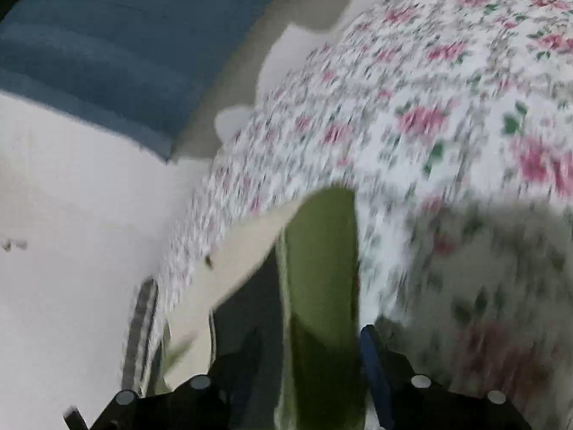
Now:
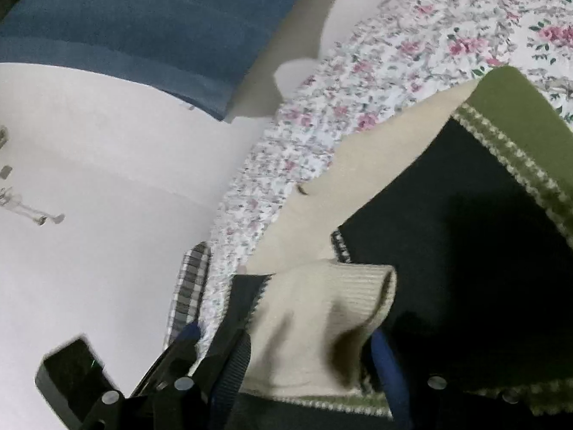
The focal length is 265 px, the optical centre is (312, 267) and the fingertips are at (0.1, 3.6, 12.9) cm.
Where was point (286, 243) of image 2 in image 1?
[192, 307]
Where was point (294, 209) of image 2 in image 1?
[202, 279]
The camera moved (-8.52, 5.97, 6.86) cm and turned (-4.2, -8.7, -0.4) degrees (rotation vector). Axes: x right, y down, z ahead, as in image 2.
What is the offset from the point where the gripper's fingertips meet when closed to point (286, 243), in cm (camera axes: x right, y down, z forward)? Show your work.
Same point in image 1: (192, 307)
Lens distortion: too large to triangulate
Depth ≈ 32.3 cm
Right of the camera = (x - centre x) * depth / focal length = (286 - 312) * 32.3 / 265 = -3.2 cm
Down from the camera = (y - centre y) * depth / focal length = (243 - 267) * 32.3 / 265 = -2.9 cm
From the fingertips = (right, down, depth) - fingertips = (-3.2, -2.9, 32.3) - (0.1, 3.6, 12.9) = (-3.3, -6.5, 19.4) cm
Would the fingertips close on that exact spot? no
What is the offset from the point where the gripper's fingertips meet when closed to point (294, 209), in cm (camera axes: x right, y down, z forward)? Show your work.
Same point in image 1: (202, 279)
Lens distortion: small
Corrected for the turn = (202, 279) rotated by (4.2, 8.7, 0.4) degrees = (247, 259)
Parallax in y = 259 - 209 = 50 px
Pixels from centre = 259 - 267 = -8 px
Depth = (focal length * move down - pixels from centre * move ahead) / parallax = (265 * 5.97 - (-8) * 6.86) / 50 = (1582.05 - (-54.88)) / 50 = 1636.93 / 50 = 32.7 cm
Right of the camera ≈ -2.2 cm
Down from the camera ≈ -7.4 cm
From the fingertips = (right, down, depth) - fingertips = (-2.2, -7.4, 32.7) - (0.1, 3.6, 12.9) = (-2.3, -11.0, 19.8) cm
Would the fingertips close on that exact spot? no
